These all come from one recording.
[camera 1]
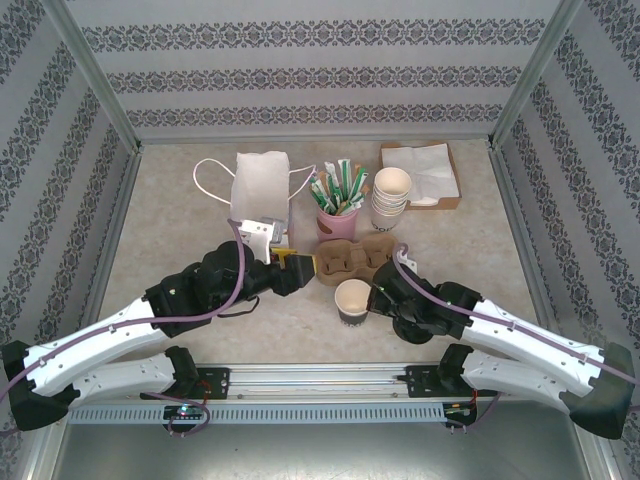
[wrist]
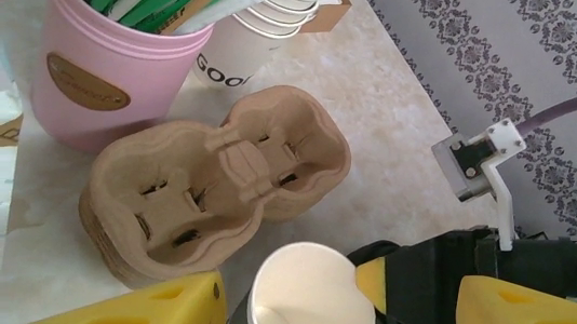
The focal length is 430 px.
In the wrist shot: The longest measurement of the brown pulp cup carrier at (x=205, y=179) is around 216 millimetres.
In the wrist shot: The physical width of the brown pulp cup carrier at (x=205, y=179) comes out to 101 millimetres.
